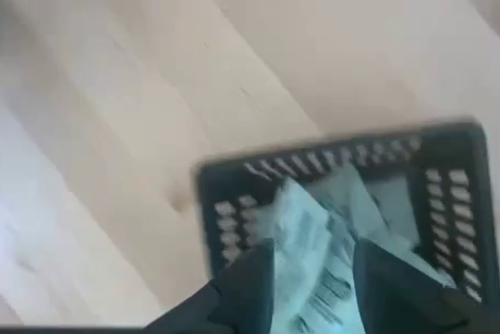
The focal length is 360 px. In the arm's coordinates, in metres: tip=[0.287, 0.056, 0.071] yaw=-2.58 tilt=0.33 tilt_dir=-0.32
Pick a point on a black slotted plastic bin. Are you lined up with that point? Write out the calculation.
Black slotted plastic bin: at (435, 152)
Spot straight below the gripper: (326, 227)
Error right in the picture ≈ 0.045 m
Error up in the picture ≈ 0.033 m
Picture right, in the arm's axes = (cos(yaw), sin(yaw)) = (cos(-2.58), sin(-2.58)) = (-0.846, -0.533)
Picture up, in the arm's axes = (-sin(yaw), cos(yaw)) = (0.533, -0.846)
Move = error right × picture right + error up × picture up = 0.045 × (-0.846, -0.533) + 0.033 × (0.533, -0.846) = (-0.020, -0.052) m
Target = tip + move = (0.287, 0.056) + (-0.020, -0.052) = (0.267, 0.004) m
Distance to move = √((-0.020)² + (-0.052)²) = 0.056 m
Lined up (within 0.02 m)? 0.056 ≥ 0.02, so no
